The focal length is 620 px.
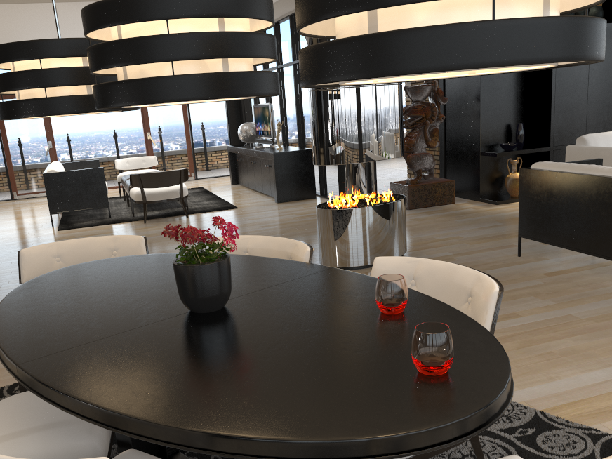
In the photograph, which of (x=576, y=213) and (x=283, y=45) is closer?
(x=576, y=213)

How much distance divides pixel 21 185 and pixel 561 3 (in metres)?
12.5

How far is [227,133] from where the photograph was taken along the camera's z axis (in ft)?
44.3

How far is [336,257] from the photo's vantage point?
17.2ft

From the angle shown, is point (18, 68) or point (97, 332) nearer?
point (97, 332)

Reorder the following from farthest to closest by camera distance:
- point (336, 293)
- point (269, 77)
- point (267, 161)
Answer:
point (267, 161)
point (336, 293)
point (269, 77)

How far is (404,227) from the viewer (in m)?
5.52

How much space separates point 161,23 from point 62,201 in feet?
25.0

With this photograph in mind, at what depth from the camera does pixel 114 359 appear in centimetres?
162

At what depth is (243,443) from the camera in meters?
1.19

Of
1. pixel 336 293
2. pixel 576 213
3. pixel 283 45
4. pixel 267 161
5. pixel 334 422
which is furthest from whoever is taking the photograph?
pixel 283 45

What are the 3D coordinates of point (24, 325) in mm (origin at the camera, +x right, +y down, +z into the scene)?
(-909, 308, 1959)

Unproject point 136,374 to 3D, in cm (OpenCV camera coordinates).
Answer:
(-42, 36, 151)

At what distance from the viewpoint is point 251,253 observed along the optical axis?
2914 millimetres

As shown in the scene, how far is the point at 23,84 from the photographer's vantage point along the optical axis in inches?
88.0

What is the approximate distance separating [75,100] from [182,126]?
36.4 ft

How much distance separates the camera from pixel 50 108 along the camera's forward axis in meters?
2.25

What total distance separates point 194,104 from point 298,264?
37.0ft

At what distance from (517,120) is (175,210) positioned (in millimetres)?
4875

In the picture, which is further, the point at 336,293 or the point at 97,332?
the point at 336,293

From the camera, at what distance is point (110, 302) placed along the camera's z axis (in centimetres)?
214

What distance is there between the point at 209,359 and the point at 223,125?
1224cm

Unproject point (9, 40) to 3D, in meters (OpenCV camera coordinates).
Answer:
(-5.34, -3.39, 11.28)
